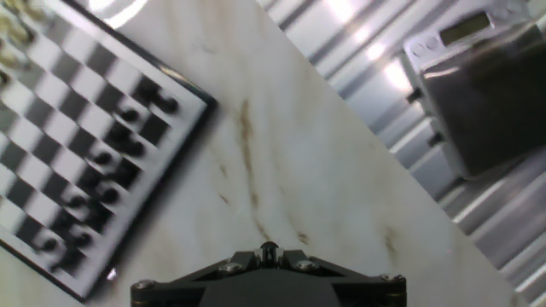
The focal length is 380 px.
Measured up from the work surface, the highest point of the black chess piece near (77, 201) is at 16 millimeters.
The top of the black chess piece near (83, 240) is 15 millimeters above the work surface.
